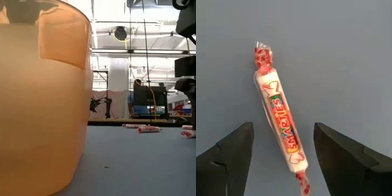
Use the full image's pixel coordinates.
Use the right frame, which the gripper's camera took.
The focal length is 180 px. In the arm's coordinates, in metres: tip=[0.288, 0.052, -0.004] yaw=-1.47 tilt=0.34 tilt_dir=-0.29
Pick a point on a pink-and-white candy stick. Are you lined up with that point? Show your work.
Pink-and-white candy stick: at (278, 117)
Going straight down, the gripper lands at: (285, 128)
Gap right in the picture ≈ -0.005 m
Gap up in the picture ≈ 0.008 m
Picture right, in the arm's axes = (cos(yaw), sin(yaw)) = (cos(-1.47), sin(-1.47)) = (0.101, -0.995)
Picture up, in the arm's axes = (-sin(yaw), cos(yaw)) = (0.995, 0.101)
Move = gap right × picture right + gap up × picture up = -0.005 × (0.101, -0.995) + 0.008 × (0.995, 0.101) = (0.007, 0.006) m
Target = tip + move = (0.288, 0.052) + (0.007, 0.006) = (0.295, 0.058) m
Length of the move = √(0.007² + 0.006²) = 0.009 m
Lined up (within 0.02 m)? 0.009 < 0.02, so yes
